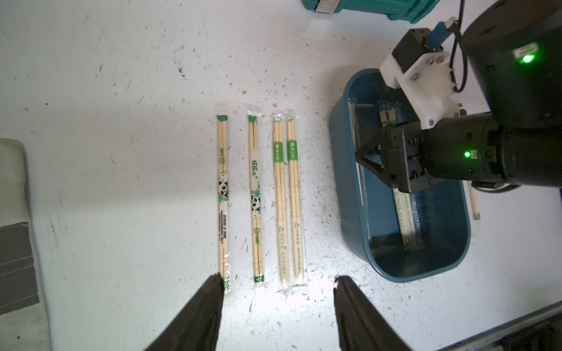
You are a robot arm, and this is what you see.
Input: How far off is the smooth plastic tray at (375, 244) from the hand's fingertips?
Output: 9.5 inches.
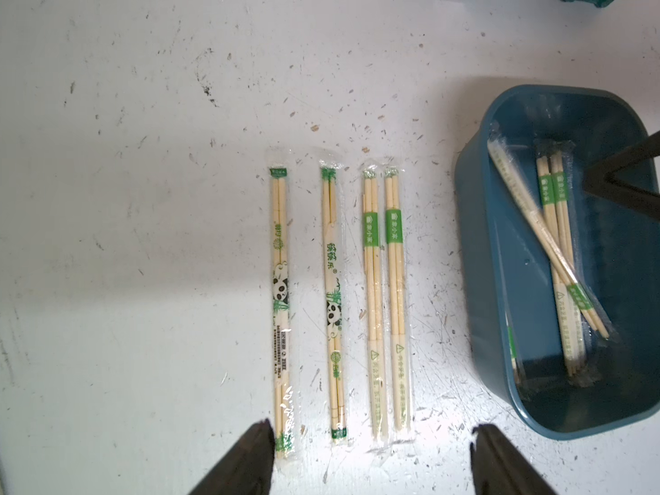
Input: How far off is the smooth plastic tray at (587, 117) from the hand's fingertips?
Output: 12.2 inches.
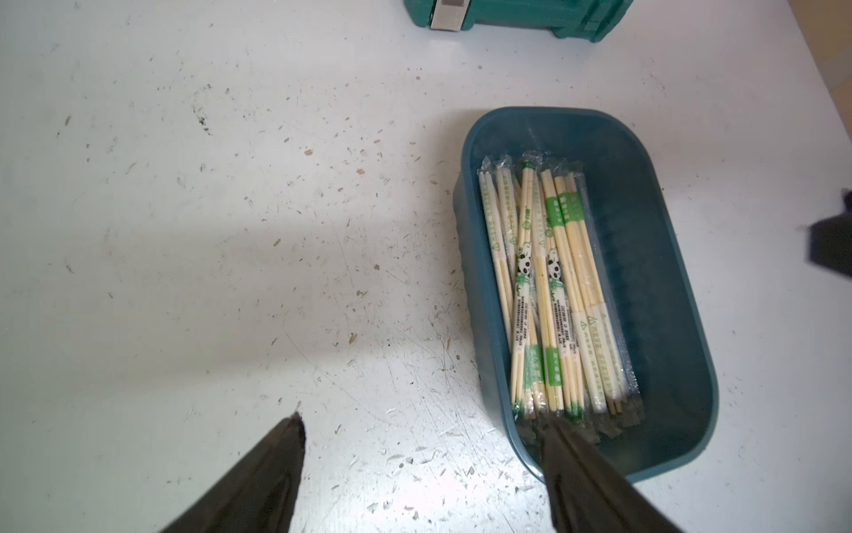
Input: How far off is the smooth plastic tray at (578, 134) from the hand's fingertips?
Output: 10.4 inches.
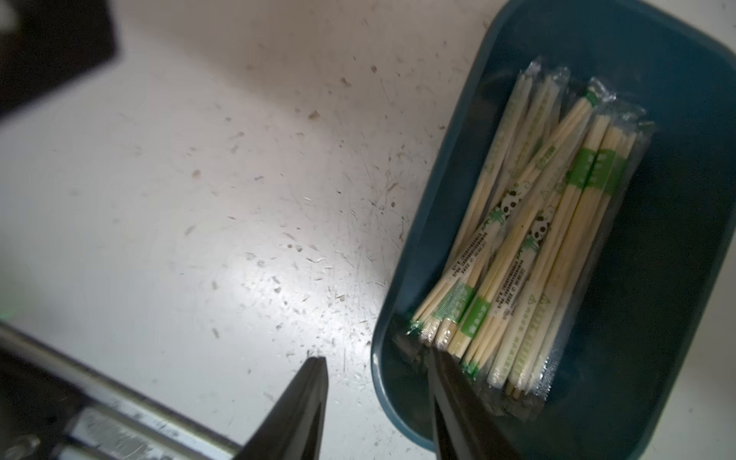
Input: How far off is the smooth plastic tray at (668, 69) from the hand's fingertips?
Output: 8.9 inches.
